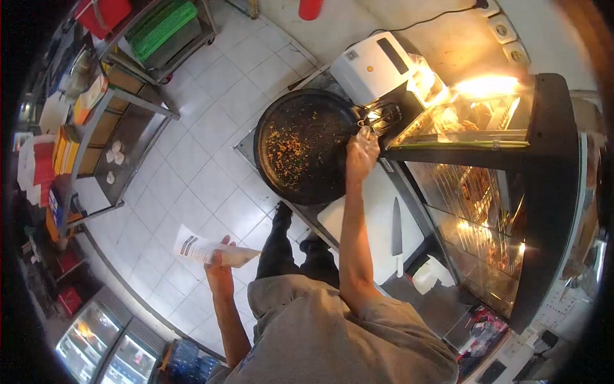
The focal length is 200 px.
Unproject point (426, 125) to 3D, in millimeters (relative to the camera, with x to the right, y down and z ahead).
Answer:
(370, -213, 536)

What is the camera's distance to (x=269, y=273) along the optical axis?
66.4cm

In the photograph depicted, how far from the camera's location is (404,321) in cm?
25.2

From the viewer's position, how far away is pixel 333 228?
646 mm

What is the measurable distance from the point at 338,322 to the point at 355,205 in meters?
0.279

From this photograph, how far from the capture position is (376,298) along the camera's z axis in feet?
1.082

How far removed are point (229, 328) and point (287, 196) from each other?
0.412 m

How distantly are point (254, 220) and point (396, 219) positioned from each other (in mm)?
1017

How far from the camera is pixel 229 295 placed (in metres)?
0.407

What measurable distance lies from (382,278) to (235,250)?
59.7cm

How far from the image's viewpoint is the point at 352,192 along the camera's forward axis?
1.596 feet

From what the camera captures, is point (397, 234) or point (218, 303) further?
point (397, 234)

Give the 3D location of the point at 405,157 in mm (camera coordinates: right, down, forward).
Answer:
(268, -97, 520)

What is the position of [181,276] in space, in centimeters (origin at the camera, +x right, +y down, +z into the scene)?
(-111.7, 73.2, 129.7)

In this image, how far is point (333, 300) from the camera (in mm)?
371

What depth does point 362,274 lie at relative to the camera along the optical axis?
15.78 inches

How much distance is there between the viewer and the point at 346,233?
46.6 centimetres

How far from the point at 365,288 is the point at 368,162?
1.022 feet

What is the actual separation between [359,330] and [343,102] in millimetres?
633

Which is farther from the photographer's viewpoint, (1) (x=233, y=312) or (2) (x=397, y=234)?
(2) (x=397, y=234)
